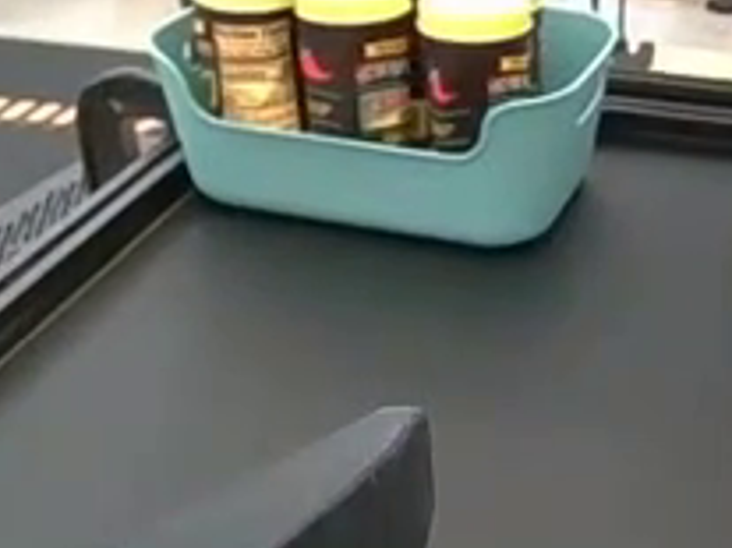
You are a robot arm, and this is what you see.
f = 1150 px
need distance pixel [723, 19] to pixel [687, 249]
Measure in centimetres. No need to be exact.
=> They're about 292 cm apart.
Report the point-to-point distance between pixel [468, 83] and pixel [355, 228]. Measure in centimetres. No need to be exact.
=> Straight line: 10 cm.
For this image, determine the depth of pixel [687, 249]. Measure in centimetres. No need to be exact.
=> That's 54 cm.
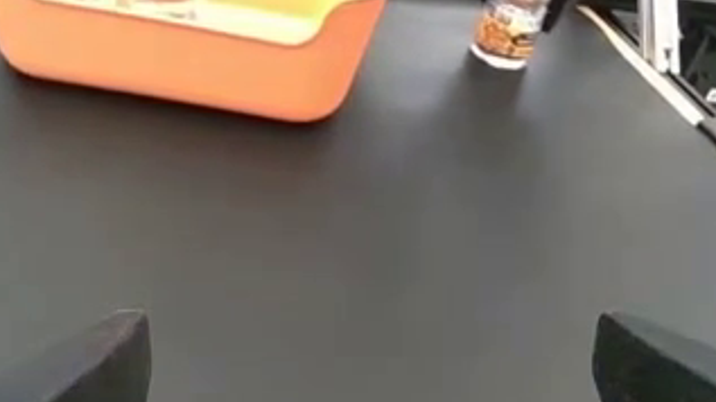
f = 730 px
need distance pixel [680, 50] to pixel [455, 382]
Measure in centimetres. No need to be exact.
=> They're about 51 cm apart.
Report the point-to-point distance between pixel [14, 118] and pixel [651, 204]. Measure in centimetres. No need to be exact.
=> Straight line: 33 cm.
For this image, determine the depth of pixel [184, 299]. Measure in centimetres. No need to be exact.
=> That's 27 cm.
